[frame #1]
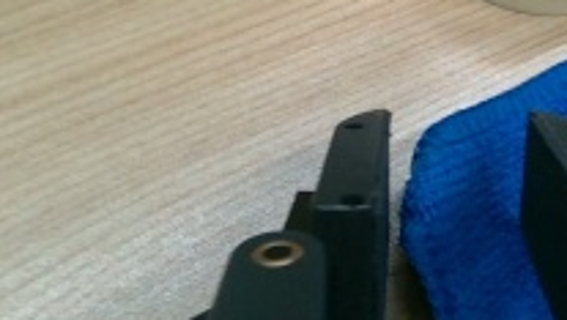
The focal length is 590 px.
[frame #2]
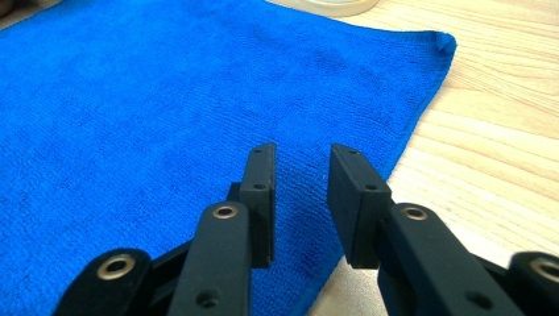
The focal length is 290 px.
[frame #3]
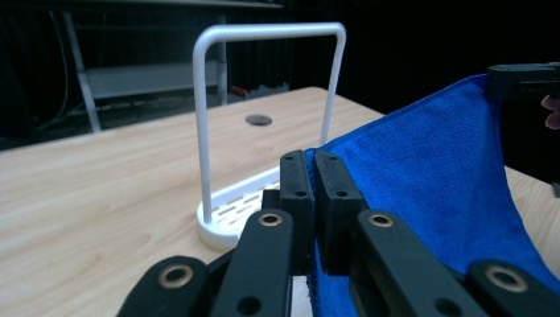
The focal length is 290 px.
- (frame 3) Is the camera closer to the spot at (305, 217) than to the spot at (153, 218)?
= yep
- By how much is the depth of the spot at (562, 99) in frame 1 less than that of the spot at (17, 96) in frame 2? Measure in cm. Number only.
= 7.5
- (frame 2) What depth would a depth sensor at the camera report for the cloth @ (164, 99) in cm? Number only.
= 17.4
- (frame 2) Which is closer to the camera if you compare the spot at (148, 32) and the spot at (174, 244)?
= spot at (174, 244)
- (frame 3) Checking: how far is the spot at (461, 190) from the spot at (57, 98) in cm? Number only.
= 204.1
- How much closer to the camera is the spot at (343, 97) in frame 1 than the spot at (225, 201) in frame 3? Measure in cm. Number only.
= 18.5
